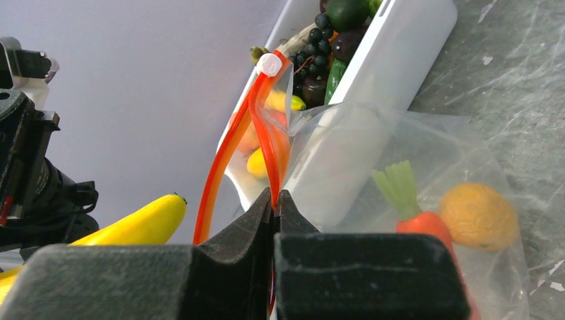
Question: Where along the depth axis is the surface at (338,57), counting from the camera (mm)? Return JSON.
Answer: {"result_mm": 387}

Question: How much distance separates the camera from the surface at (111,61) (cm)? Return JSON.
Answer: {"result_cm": 51.5}

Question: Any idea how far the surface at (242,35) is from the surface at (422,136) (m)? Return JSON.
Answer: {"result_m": 0.391}

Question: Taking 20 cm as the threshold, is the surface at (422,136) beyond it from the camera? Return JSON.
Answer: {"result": true}

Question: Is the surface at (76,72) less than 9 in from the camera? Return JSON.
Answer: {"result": false}

